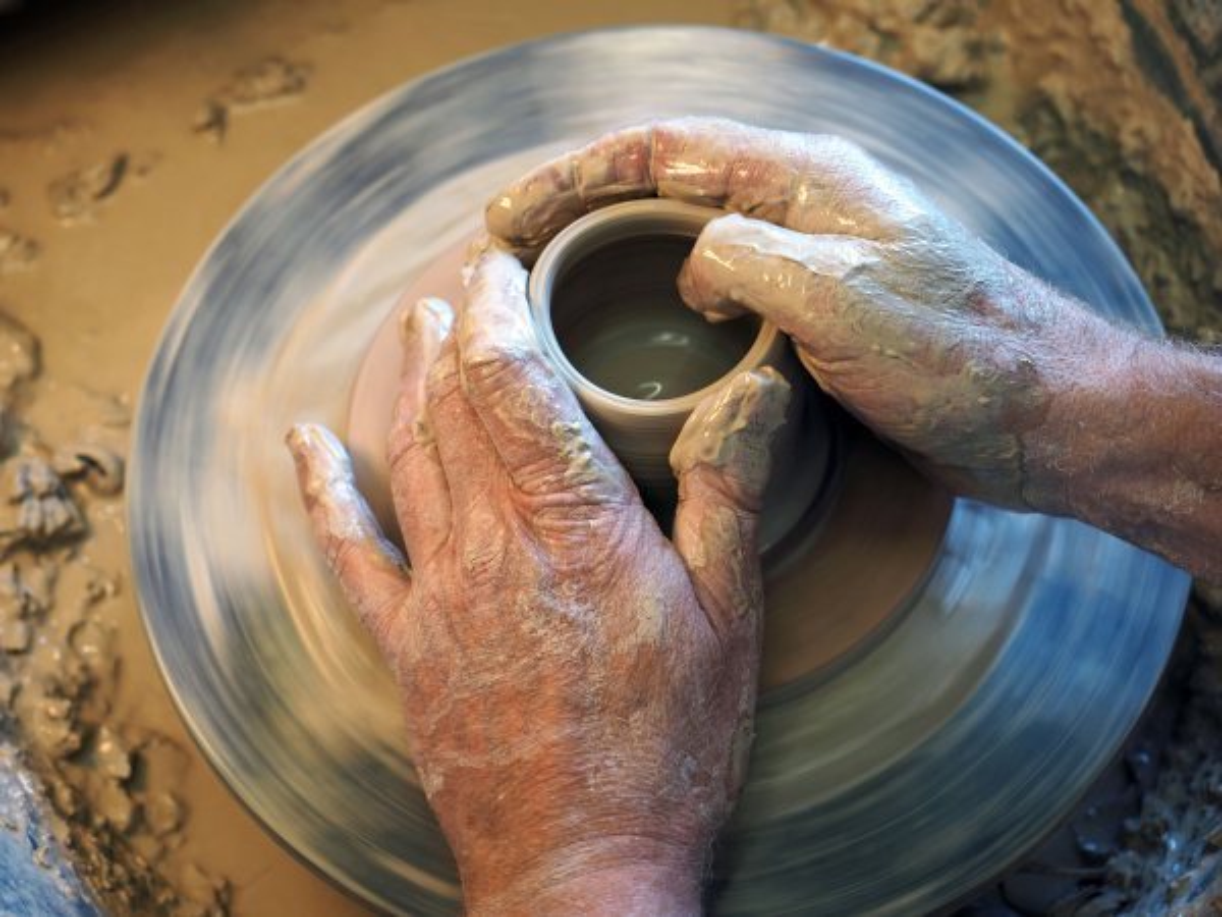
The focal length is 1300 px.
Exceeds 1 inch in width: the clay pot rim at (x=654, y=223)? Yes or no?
Yes
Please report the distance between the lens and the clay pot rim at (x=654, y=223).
The camera is 14.8 inches from the clay pot rim at (x=654, y=223).
